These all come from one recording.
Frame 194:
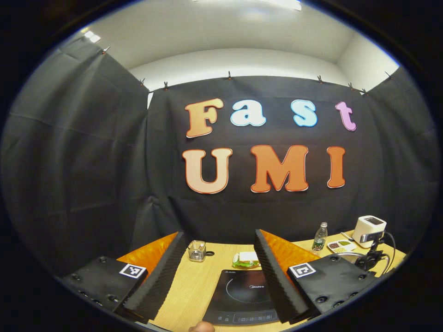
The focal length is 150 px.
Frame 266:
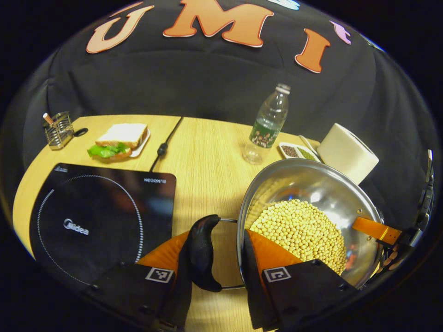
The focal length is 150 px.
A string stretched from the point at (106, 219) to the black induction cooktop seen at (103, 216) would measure 8 millimeters.
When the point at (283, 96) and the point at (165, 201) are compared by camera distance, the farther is the point at (283, 96).
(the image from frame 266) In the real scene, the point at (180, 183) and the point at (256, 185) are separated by 165 millimeters, point to point.
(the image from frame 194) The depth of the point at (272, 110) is 871 millimeters.
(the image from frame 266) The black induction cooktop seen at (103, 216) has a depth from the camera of 135 millimeters.
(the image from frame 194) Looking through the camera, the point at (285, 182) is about 814 millimeters away.
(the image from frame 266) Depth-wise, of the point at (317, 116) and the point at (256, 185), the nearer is the point at (256, 185).
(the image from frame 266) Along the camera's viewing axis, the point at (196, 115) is 559 millimeters out.
